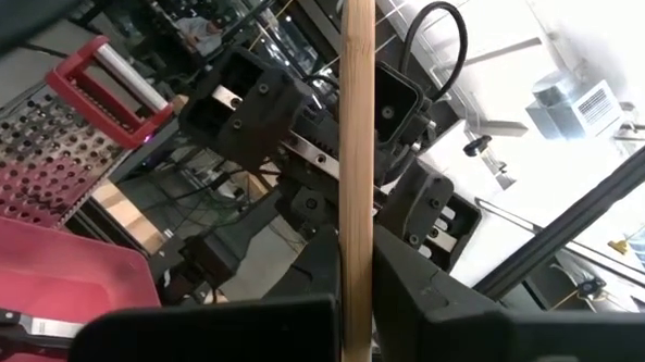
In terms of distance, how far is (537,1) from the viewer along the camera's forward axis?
2.544 m

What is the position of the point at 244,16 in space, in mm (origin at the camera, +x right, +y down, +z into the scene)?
(-964, -2023, 4338)

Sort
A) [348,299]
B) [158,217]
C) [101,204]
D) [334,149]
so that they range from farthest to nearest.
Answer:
[158,217] > [101,204] > [334,149] > [348,299]

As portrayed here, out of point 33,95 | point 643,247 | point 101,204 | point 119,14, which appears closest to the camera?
point 33,95

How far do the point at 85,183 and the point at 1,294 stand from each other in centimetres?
14.1

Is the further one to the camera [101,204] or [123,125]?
[101,204]

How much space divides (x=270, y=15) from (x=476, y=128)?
119.05 inches

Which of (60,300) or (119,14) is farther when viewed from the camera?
(119,14)

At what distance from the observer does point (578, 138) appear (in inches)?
102.86

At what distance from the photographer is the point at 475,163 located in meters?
4.606

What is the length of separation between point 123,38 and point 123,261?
4305 mm

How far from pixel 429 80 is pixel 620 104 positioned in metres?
2.521

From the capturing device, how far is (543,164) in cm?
358.4

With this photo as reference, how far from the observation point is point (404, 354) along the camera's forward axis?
6.9cm

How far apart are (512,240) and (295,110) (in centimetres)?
460.3

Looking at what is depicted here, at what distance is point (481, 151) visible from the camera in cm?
446.7

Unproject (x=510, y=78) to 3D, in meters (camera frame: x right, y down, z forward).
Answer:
(1.867, -1.015, 3.426)

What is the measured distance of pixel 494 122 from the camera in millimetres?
4177

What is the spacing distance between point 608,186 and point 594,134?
2.442 meters

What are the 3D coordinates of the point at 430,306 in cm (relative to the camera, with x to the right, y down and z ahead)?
(1.9, 2.2, 6.2)

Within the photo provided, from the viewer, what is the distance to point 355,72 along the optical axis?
86 mm

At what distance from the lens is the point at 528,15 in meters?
2.661

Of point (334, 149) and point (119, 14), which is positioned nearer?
point (334, 149)
